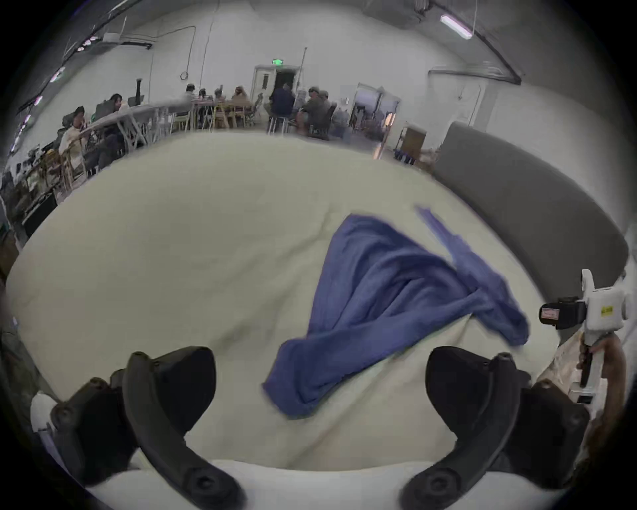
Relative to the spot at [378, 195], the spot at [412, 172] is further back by 0.552 m.
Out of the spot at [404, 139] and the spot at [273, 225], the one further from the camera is the spot at [404, 139].
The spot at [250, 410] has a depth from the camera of 0.132 m.
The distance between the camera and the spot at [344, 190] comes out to 0.531 m.
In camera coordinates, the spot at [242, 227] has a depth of 0.314 m.
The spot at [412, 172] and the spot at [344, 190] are 0.905 m apart.
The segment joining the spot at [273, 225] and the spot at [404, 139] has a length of 5.863 m.
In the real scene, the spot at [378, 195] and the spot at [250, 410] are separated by 0.607 m, point to point.
